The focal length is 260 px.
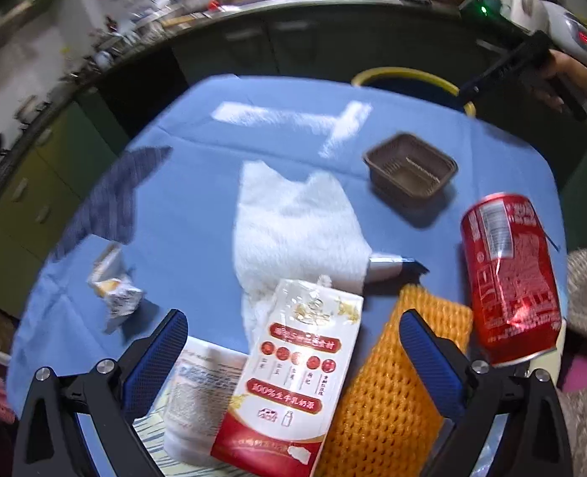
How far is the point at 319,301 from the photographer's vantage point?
0.143m

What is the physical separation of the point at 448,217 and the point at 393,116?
155mm

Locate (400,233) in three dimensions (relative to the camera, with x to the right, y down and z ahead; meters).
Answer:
(0.087, -0.004, 0.196)

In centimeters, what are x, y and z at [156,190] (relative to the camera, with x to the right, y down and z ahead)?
(-16.3, -5.8, 27.5)

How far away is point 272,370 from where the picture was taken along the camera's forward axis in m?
0.122

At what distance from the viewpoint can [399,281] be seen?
17.6cm

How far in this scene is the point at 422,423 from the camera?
101mm

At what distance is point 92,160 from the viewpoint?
123.4 cm

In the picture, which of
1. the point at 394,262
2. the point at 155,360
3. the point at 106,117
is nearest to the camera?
the point at 155,360

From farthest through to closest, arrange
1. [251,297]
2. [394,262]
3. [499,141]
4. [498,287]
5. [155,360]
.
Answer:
[499,141], [251,297], [394,262], [498,287], [155,360]

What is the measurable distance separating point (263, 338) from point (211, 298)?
3.14 inches

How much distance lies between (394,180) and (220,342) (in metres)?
0.180

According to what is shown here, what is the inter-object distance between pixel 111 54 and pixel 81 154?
639 millimetres

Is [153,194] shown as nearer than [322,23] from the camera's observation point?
Yes

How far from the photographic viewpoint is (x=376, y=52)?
0.605m

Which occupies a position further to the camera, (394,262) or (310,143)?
(310,143)

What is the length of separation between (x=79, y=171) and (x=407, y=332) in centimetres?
179.5

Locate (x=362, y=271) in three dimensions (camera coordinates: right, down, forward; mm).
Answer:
(41, 20, 151)

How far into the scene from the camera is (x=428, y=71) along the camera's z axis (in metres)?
0.599

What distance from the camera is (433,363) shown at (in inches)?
2.96

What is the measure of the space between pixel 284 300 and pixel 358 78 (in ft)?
1.529

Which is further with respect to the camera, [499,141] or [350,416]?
[499,141]

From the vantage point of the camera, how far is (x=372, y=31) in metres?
0.546
